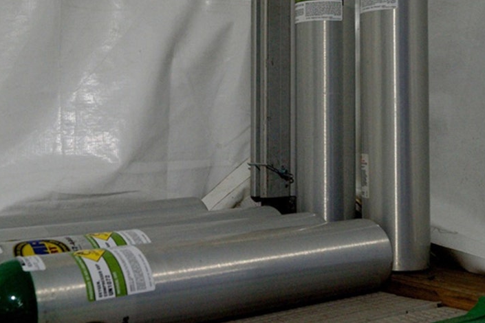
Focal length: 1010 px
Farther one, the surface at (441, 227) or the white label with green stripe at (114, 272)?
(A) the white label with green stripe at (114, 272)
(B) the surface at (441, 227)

B

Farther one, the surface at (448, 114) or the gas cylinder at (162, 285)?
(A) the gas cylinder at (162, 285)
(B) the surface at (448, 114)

B

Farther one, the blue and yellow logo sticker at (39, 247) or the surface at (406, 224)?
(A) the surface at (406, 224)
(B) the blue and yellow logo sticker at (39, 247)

A

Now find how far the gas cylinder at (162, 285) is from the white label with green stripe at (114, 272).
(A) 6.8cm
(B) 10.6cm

A

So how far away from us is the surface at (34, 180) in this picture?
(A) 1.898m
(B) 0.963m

A

